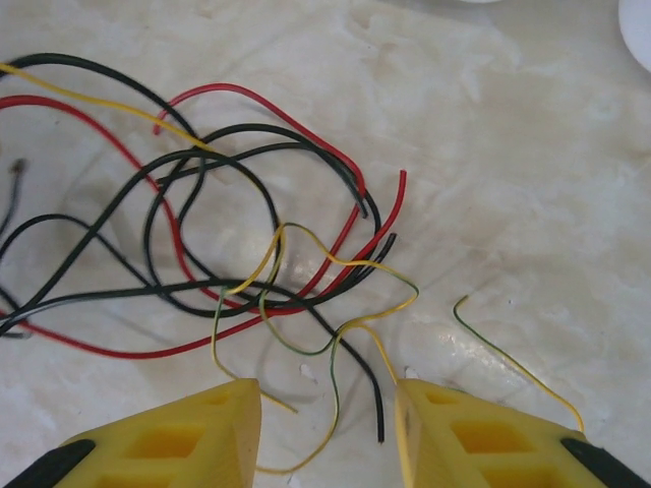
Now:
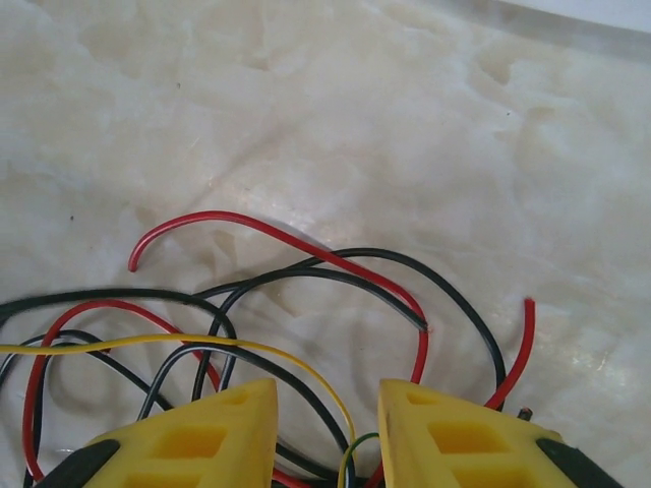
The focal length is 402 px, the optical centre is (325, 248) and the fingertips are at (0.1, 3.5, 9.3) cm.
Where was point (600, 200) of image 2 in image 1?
[426, 100]
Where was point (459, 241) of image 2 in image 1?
[338, 128]
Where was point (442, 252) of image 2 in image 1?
[328, 135]
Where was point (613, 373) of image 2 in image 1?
[439, 210]
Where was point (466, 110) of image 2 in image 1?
[343, 44]
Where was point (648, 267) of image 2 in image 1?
[454, 140]
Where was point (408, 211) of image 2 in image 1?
[305, 109]
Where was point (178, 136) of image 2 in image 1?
[145, 62]
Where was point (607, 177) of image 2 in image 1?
[429, 86]
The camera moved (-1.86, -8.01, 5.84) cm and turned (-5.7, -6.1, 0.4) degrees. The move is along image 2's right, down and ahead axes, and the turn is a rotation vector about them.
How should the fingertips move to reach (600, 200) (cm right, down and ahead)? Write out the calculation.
Match in image 1: (426, 100)
Lens distortion: small
Without the rotation = (426, 100) rotated by (5.7, 6.1, -0.4) degrees = (477, 46)
Shift in y = 46 - 200 = -154 px
Pixels from centre = 46 - 248 = -202 px
Depth = (focal length · move down - pixels from centre · move ahead) / shift = (402 · (-8.01) - (-202) · 5.84) / (-154) = (-3220.02 - (-1179.68)) / (-154) = -2040.34 / (-154) = 13.2 cm
Right of the camera ≈ 9.2 cm
Down from the camera ≈ -1.6 cm
From the fingertips = (right, down, depth) - fingertips = (9.2, -1.6, 13.2) - (0.1, 3.5, 9.3) = (9.1, -5.1, 3.9) cm
Between the fingers? no
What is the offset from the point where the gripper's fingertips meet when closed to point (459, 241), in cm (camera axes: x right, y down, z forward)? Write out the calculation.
Match in image 1: (338, 128)
Lens distortion: small
Without the rotation = (338, 128) rotated by (5.7, 6.1, -0.4) degrees = (381, 81)
Shift in y = 81 - 241 = -160 px
Pixels from centre = 81 - 248 = -167 px
Depth = (focal length · move down - pixels from centre · move ahead) / shift = (402 · (-8.01) - (-167) · 5.84) / (-160) = (-3220.02 - (-975.28)) / (-160) = -2244.74 / (-160) = 14.0 cm
Right of the camera = (x - centre x) · depth / focal length = (459 - 325) · 14.0 / 402 = 4.7 cm
Down from the camera = (y - centre y) · depth / focal length = (241 - 248) · 14.0 / 402 = -0.2 cm
From the fingertips = (right, down, depth) - fingertips = (4.7, -0.2, 14.0) - (0.1, 3.5, 9.3) = (4.6, -3.7, 4.7) cm
Between the fingers? no
